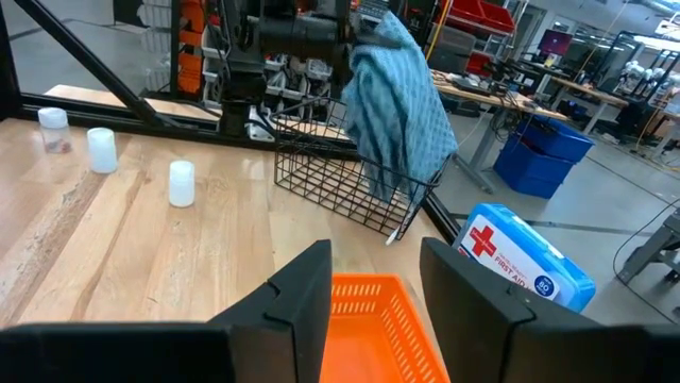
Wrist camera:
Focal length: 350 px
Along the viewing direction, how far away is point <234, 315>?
6cm

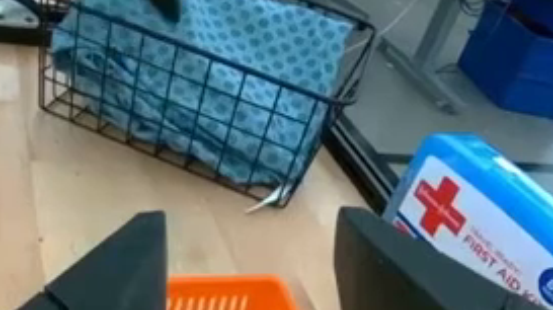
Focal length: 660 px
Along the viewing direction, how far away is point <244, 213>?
54cm

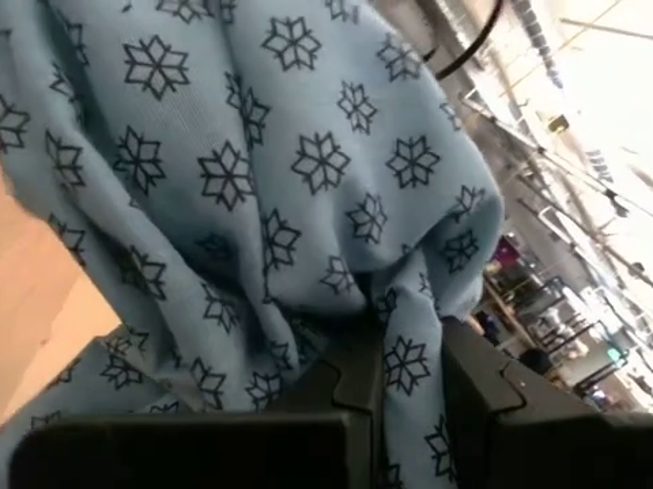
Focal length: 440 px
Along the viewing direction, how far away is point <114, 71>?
9cm

